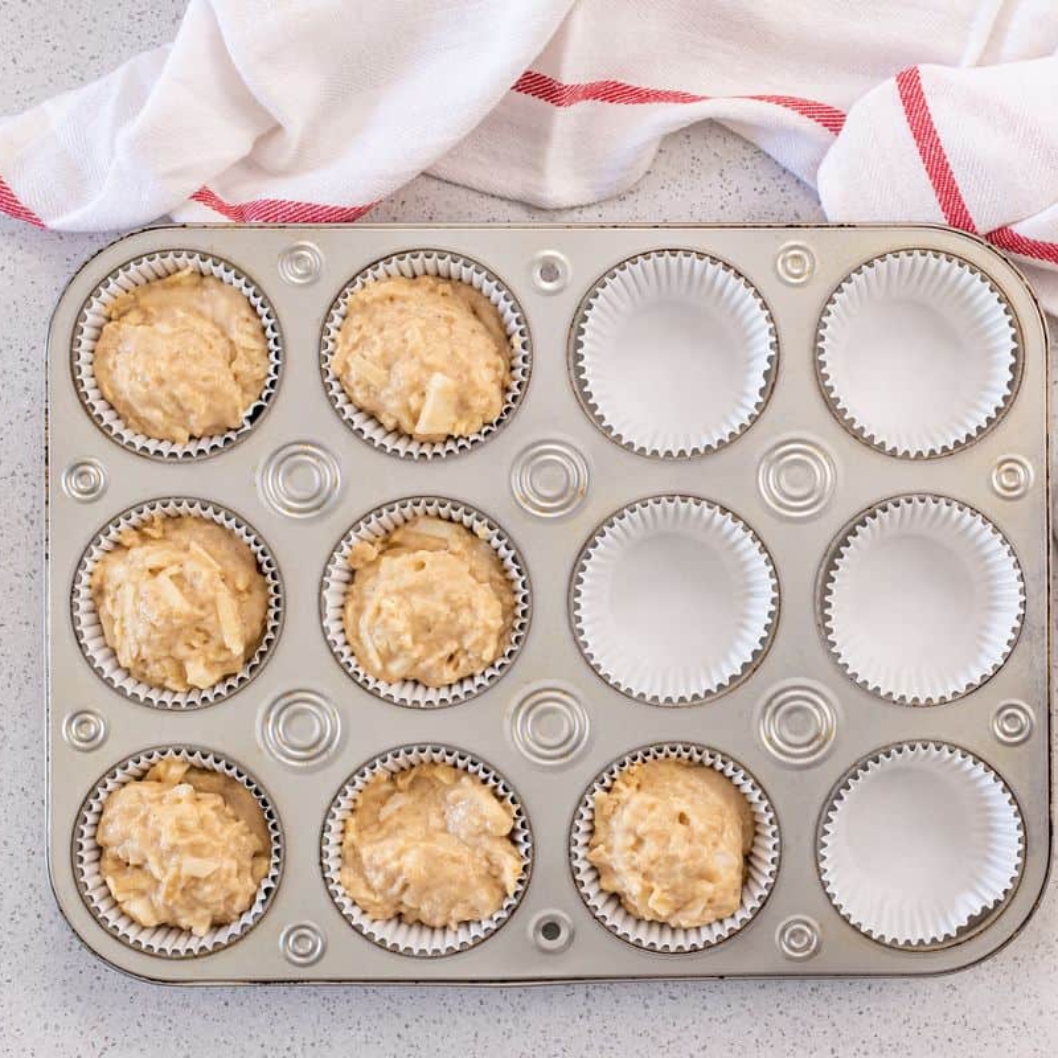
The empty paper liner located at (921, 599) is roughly 2.9 inches across.
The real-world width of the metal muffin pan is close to 13.6 inches.
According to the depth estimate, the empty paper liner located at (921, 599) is 26.7 inches from the camera.
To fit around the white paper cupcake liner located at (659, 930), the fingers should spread 2.8 inches.
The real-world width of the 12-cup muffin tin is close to 13.6 inches.
